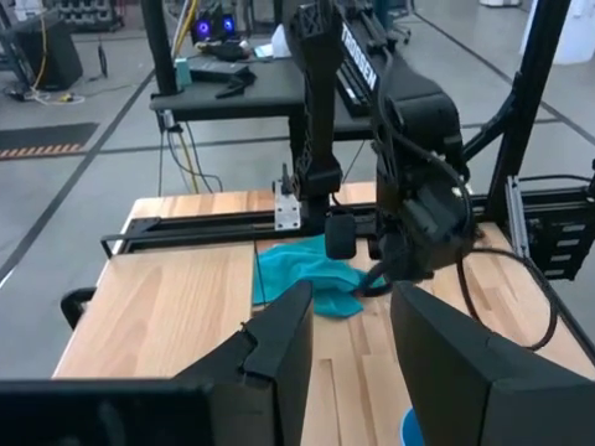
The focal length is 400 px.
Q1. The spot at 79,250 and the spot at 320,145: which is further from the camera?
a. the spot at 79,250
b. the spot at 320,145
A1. a.

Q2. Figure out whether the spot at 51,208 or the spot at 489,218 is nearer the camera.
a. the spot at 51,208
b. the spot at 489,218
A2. b.

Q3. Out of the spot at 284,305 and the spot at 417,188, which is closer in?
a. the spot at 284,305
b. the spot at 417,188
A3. a.

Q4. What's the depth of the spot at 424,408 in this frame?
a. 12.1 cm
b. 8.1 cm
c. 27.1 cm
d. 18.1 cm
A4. b.

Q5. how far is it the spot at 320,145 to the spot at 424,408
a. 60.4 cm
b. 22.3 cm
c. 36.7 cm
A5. a.

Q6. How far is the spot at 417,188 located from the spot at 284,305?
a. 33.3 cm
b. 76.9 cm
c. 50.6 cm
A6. a.

